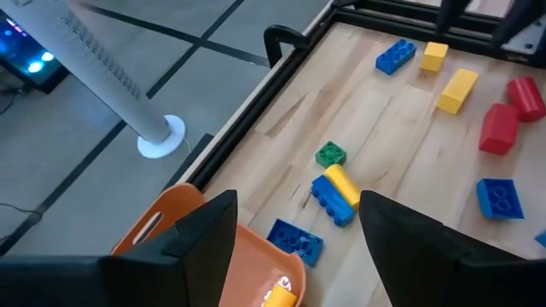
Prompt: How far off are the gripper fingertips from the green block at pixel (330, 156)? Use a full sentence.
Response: The gap between the jaw tips and the green block at pixel (330, 156) is about 286 mm.

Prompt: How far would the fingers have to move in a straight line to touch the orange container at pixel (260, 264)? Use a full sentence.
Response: The straight-line distance between the gripper tips and the orange container is 269 mm.

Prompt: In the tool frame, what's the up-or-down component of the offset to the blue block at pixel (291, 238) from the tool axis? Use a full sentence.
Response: The up/down offset of the blue block at pixel (291, 238) from the tool axis, in the gripper frame, is 156 mm down.

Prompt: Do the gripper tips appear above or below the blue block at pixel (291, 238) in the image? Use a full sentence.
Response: In the image, the gripper tips are above the blue block at pixel (291, 238).

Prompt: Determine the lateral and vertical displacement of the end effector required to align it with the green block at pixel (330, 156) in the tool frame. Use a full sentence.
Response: The sideways and vertical offset from the gripper's axis to the green block at pixel (330, 156) is 66 mm right and 77 mm down.

